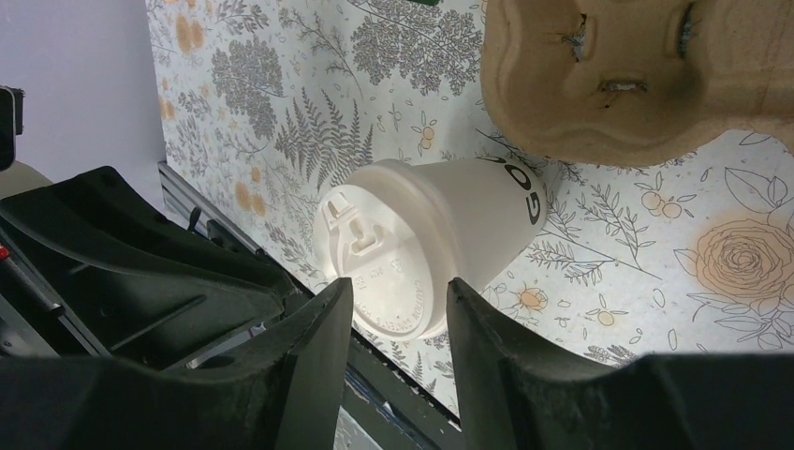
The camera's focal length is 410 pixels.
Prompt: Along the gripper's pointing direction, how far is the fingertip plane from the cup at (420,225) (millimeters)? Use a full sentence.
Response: Along the tool axis, the cup at (420,225) sits beyond the tool tip by 23 mm.

